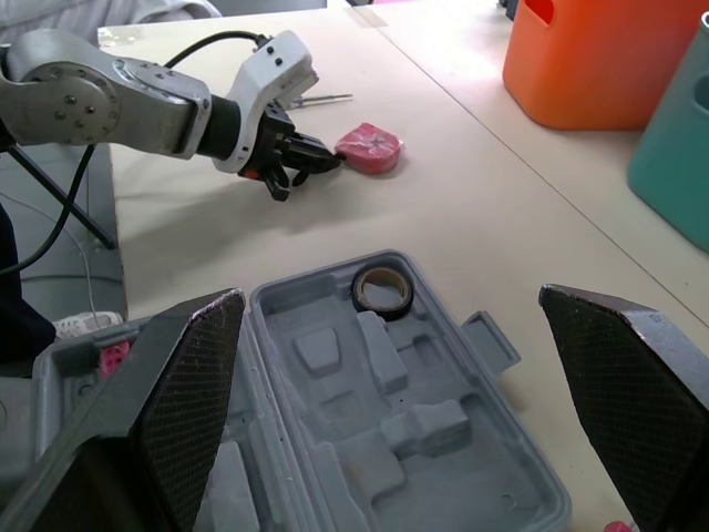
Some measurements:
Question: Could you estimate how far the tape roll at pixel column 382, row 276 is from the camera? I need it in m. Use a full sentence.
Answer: The tape roll at pixel column 382, row 276 sits 0.321m from the camera.

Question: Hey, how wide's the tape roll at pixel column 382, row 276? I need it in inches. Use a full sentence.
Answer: To fit around the tape roll at pixel column 382, row 276, the fingers should spread 1.7in.

